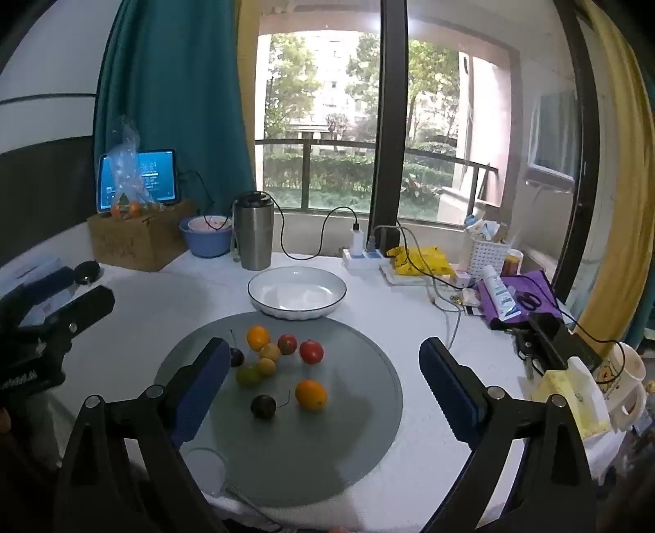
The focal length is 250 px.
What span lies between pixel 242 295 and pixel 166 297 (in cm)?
15.9

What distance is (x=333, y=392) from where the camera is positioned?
27.4cm

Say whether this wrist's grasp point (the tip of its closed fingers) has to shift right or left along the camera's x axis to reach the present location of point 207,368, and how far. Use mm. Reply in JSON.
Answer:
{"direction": "left", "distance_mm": 46}

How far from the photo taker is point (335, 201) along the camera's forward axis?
215.3 centimetres

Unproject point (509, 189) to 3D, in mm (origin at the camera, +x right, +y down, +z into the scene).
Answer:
(1643, -692, 1716)

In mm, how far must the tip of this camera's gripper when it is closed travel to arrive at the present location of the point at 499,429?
96

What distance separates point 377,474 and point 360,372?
14.2cm

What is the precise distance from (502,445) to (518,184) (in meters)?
2.48

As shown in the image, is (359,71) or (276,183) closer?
(359,71)

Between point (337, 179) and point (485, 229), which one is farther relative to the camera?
point (337, 179)

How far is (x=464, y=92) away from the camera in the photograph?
164.3 centimetres

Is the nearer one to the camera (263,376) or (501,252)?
(263,376)

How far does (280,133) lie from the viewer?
5.953 ft

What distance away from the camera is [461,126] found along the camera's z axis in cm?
180.1

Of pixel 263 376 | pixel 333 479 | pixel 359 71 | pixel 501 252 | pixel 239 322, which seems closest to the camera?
pixel 333 479

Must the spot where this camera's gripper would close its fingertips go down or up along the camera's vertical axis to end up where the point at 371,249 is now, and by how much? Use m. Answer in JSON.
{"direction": "up", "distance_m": 0.083}

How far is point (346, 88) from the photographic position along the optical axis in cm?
160.7

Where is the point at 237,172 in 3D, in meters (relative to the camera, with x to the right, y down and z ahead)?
(-0.209, -0.231, 0.557)

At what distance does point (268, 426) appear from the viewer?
22.4cm

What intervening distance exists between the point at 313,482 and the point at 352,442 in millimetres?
61

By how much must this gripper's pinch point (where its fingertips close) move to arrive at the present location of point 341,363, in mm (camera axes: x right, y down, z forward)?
(22, 92, 191)

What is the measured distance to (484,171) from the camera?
1.88 meters

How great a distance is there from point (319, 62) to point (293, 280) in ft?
6.22

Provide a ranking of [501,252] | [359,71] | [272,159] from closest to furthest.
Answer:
[501,252], [359,71], [272,159]

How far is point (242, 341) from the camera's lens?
0.35m

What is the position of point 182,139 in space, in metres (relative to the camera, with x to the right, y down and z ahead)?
(-0.414, -0.376, 0.585)

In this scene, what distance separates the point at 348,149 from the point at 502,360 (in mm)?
1982
